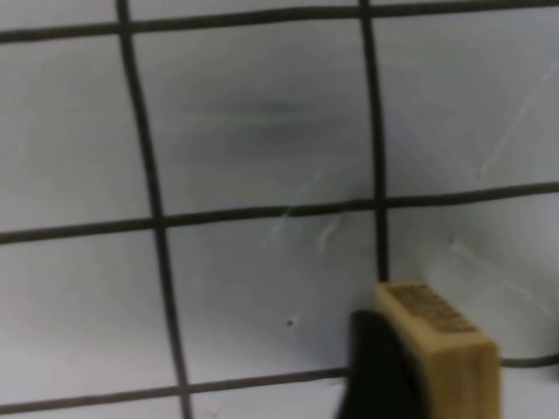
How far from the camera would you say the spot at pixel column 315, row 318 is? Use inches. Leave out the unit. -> 5.0
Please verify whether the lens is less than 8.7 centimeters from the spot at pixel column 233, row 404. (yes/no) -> no
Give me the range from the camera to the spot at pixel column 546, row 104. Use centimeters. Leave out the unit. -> 11.9
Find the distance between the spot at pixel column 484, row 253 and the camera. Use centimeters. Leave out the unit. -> 12.6
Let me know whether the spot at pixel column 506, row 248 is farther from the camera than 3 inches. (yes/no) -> yes
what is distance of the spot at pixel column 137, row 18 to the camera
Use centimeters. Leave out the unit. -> 11.0
